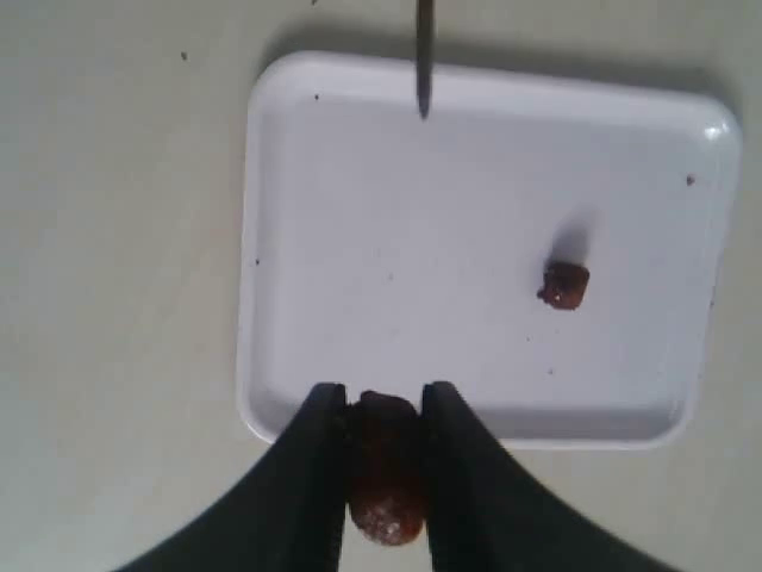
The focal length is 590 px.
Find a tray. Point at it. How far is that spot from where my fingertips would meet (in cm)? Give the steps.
Where the fingertips would meet: pixel (386, 426), depth ≈ 12.0 cm
Tray: pixel (403, 235), depth ≈ 30.5 cm
Ahead = object depth - fingertip depth = 30.5 - 12.0 = 18.5 cm
Right of the fingertips ≈ 1.1 cm
Down from the fingertips ≈ -4.7 cm
Straight-line distance = √(ahead² + right² + down²) = √(18.5² + 1.1² + (-4.7)²) = 19.1 cm
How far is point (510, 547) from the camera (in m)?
0.064
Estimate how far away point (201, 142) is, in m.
0.280
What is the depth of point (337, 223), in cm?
29.8
